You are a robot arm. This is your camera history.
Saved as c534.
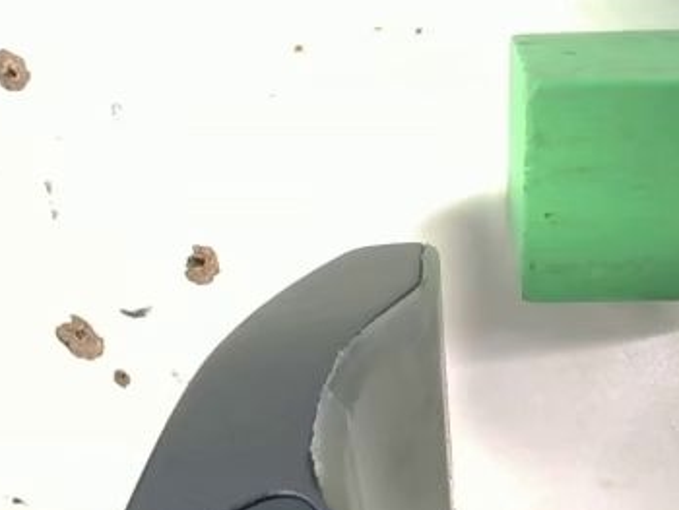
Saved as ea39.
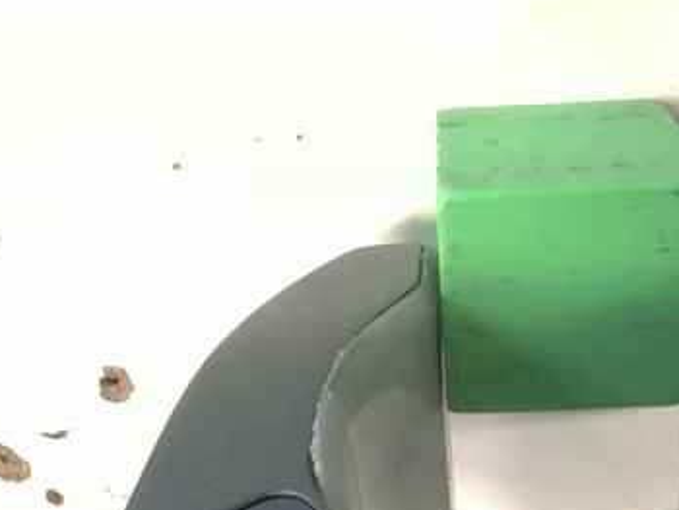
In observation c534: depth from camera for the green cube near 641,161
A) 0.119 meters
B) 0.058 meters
A) 0.119 meters

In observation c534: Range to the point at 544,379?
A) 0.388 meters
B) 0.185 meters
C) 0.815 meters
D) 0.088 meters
B) 0.185 meters

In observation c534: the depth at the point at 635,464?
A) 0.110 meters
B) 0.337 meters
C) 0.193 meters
C) 0.193 meters

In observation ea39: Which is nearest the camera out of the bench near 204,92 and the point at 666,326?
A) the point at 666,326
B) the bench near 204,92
A) the point at 666,326

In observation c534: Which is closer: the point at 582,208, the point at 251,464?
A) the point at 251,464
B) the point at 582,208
A) the point at 251,464

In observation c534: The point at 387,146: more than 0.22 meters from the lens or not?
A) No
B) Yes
A) No

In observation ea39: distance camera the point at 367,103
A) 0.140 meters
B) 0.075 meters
A) 0.140 meters

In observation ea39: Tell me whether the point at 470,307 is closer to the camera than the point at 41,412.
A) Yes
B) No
A) Yes

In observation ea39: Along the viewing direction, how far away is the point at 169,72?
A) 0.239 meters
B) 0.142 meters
B) 0.142 meters

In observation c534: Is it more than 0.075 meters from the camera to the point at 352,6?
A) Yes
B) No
A) Yes

